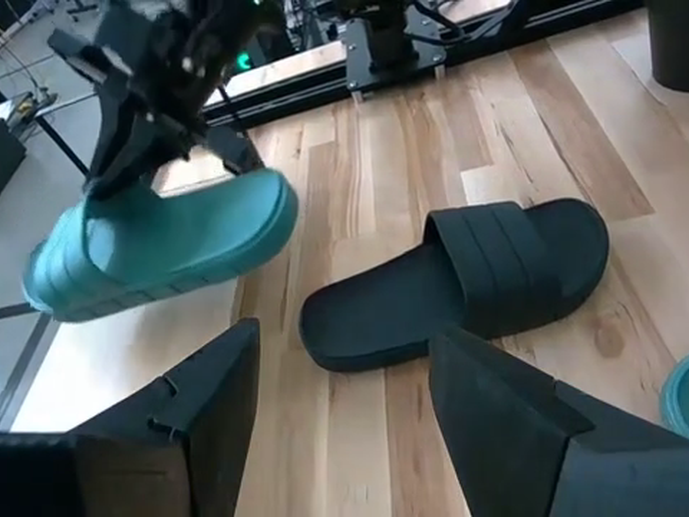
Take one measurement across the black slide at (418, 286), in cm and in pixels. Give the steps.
Real size: about 23.5 cm
Opposite edges: (301, 316), (607, 238)
Size in the image = sqrt((607 - 301)^2 + (316 - 238)^2) = 316 px
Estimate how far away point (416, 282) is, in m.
0.365
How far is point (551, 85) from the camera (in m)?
0.502
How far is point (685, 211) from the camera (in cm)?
35.1
